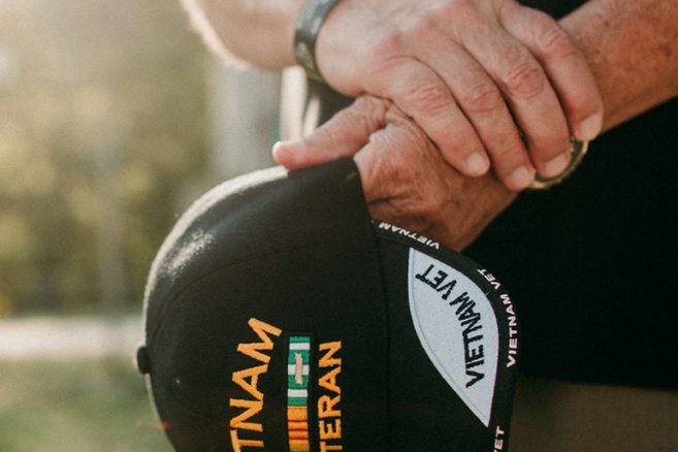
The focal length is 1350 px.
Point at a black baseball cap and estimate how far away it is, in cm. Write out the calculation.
Pixel: (329, 351)
Endpoints: (159, 252), (506, 450)
Span in the image = √((506 - 159)² + (450 - 252)²) = 400 px
Actual span ≈ 21.0 cm
Distance from the camera = focal length × actual span / span in the image = 1350 × 21.0 / 400 = 70.9 cm
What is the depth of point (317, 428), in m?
0.713
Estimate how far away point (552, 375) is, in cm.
79.3
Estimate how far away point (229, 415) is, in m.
0.713
